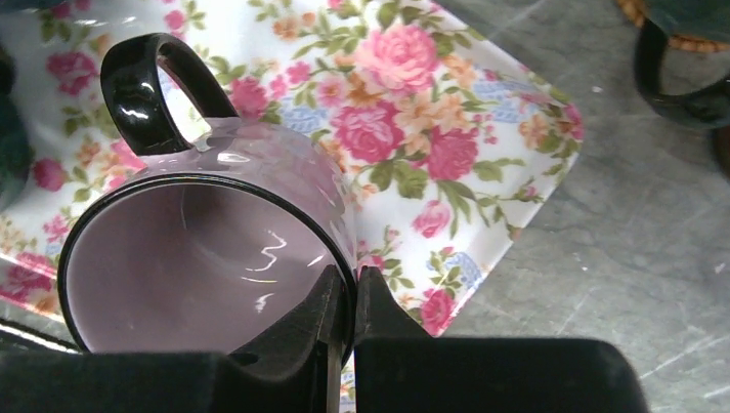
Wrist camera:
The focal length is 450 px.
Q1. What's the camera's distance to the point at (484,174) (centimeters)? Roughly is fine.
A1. 21

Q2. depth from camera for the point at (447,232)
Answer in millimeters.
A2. 225

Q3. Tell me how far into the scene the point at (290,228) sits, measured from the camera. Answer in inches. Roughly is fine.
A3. 7

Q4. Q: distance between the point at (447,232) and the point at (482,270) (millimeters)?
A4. 25

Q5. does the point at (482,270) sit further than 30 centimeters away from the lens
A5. no

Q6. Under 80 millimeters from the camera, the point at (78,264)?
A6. no

